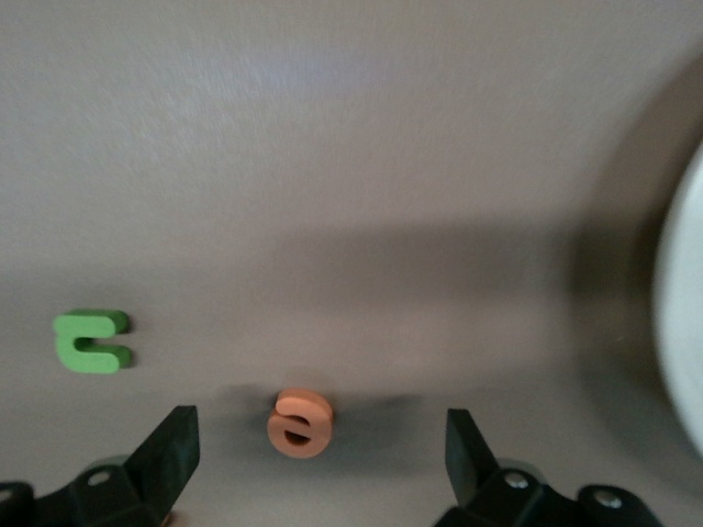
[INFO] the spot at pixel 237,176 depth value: 6.1 in.
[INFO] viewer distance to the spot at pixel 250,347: 6.6 in.
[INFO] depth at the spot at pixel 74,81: 5.9 in.
